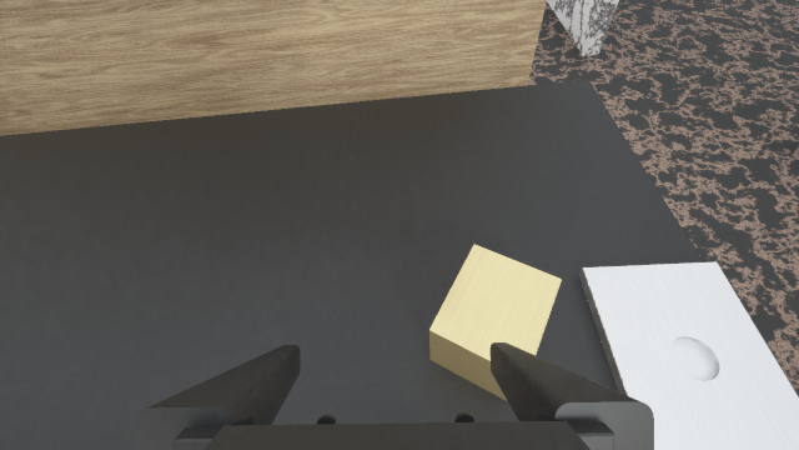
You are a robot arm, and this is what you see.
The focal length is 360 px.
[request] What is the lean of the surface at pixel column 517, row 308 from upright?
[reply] ~90 degrees
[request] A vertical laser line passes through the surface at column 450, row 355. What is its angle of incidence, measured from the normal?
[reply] ~90 degrees
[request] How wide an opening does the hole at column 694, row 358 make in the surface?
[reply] ~1.1 inches
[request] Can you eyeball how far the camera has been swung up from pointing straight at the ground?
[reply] ~37 degrees
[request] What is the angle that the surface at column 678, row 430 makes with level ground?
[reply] ~0 degrees
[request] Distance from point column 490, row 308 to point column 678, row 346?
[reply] ~5.5 inches
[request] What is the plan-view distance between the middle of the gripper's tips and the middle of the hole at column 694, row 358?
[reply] ~7.3 inches
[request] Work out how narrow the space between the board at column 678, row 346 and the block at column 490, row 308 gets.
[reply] ~1.5 inches
